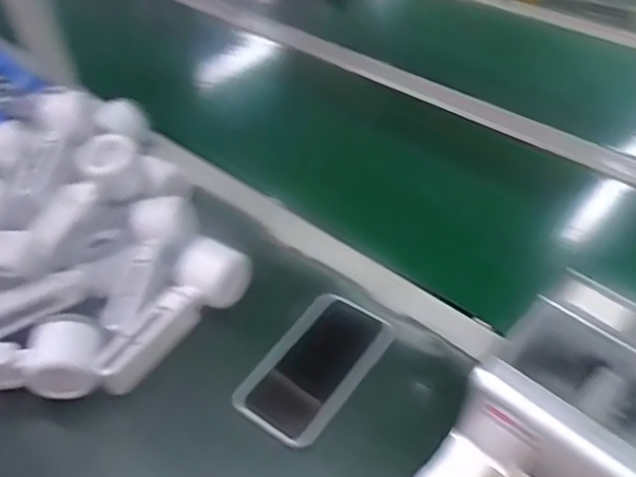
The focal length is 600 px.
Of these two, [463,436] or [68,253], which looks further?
[68,253]

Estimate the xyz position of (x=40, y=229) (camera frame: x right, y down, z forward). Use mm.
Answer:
(-254, -8, 554)

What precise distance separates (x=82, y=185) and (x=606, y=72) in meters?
1.20

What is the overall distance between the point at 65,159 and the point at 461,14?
914mm

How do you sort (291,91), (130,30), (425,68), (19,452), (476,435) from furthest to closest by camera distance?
(425,68)
(130,30)
(291,91)
(19,452)
(476,435)

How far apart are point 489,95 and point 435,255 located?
681 millimetres

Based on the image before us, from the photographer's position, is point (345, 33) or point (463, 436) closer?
point (463, 436)

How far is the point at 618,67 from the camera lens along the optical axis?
52.39 inches

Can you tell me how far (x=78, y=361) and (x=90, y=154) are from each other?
207 millimetres

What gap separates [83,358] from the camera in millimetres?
498

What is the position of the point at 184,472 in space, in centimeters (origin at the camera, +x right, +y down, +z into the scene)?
(-10.7, 18.6, 48.1)

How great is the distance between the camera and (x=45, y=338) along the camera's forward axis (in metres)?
0.49

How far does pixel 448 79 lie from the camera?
4.281ft

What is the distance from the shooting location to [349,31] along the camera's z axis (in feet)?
3.77

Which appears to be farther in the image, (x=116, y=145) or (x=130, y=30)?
(x=130, y=30)

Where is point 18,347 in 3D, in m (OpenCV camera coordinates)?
(-0.248, 0.091, 0.502)

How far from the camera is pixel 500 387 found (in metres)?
0.36

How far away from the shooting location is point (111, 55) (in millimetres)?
1016

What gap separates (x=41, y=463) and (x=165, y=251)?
0.20 m

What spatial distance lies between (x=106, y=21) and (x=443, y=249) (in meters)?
0.67

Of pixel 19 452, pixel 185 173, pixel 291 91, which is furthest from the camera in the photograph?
pixel 291 91

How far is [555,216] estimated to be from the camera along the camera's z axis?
0.81m

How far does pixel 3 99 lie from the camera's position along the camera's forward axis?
0.74m
